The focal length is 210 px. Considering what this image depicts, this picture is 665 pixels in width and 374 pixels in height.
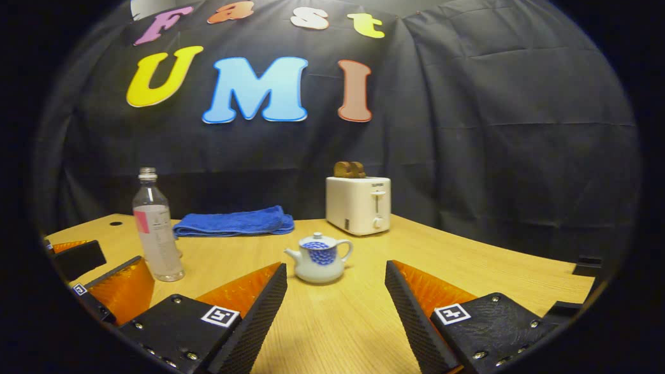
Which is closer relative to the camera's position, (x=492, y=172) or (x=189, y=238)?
(x=189, y=238)

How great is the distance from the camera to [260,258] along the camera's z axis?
0.382 meters

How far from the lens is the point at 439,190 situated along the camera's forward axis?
2.560 ft

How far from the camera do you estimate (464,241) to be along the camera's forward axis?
0.426 metres

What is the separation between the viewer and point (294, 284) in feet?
0.957

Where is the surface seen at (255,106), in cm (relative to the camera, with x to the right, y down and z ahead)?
(-26.1, -30.8, 60.6)

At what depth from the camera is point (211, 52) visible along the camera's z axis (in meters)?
0.515

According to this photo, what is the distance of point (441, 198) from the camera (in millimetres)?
775

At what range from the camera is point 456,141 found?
70.6cm

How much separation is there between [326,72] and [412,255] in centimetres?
77.6

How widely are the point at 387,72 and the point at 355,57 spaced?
0.176m

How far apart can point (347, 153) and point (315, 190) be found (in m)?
0.201

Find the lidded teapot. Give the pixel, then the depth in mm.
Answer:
(319, 258), 293 mm

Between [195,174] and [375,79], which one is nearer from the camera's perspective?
[195,174]

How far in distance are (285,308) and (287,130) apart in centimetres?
59.5

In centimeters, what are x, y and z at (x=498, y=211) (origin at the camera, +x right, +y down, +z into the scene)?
(62.2, 11.3, 57.2)

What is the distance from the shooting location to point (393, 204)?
836 millimetres

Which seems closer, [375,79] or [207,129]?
[207,129]
